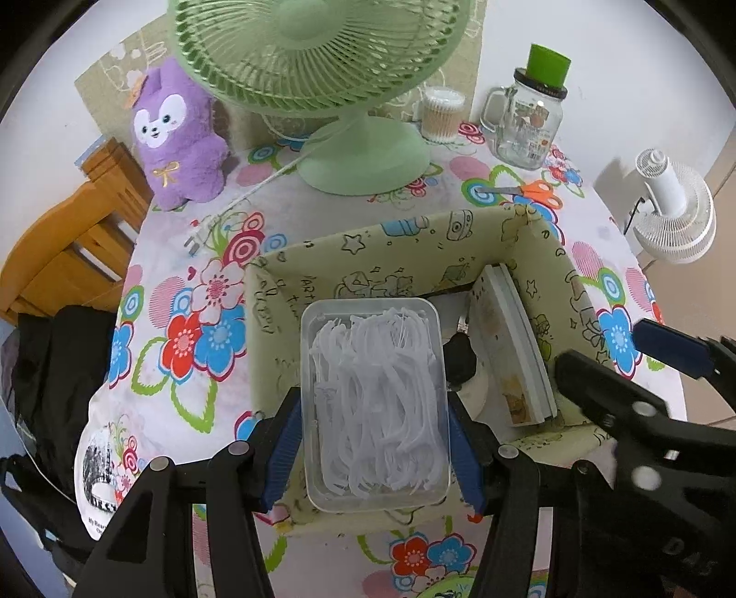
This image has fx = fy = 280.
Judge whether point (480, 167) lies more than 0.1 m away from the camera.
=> yes
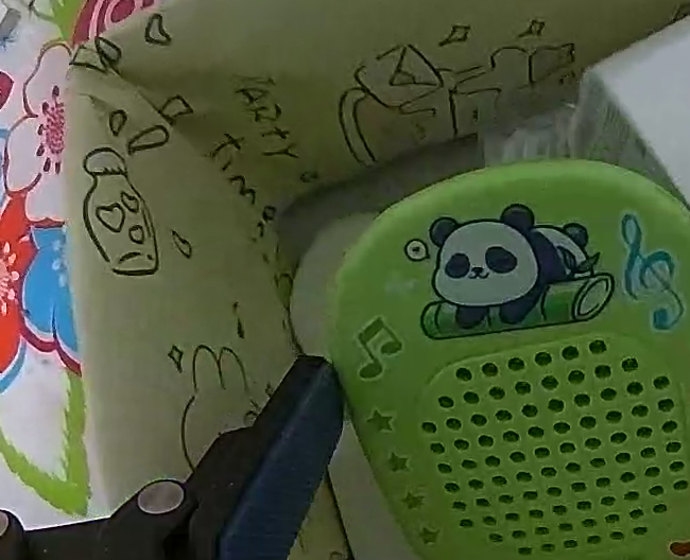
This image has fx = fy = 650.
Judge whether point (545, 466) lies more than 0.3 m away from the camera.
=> no
